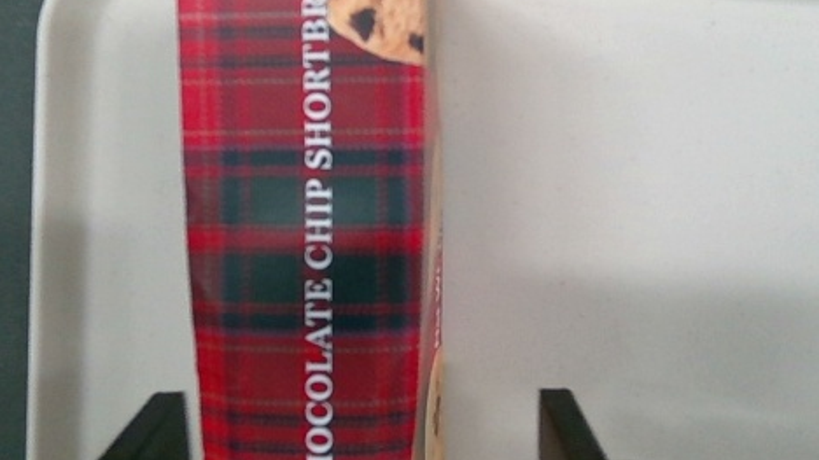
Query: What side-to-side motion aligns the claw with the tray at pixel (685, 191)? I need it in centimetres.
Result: Compared with the fingertips, the tray at pixel (685, 191) sits off to the side by 9.0 centimetres to the right.
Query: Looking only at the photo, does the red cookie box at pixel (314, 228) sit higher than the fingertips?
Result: Yes.
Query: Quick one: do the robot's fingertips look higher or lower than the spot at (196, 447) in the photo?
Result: In the photo, the robot's fingertips appear higher than the spot at (196, 447).
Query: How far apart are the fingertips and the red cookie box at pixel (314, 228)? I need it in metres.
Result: Measured at the fingertips, my distance to the red cookie box at pixel (314, 228) is 0.073 metres.
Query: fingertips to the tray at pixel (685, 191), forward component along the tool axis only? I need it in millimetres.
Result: Ignoring sideways offset, the tray at pixel (685, 191) is ahead of the fingertips along the gripper's pointing direction by 34 millimetres.
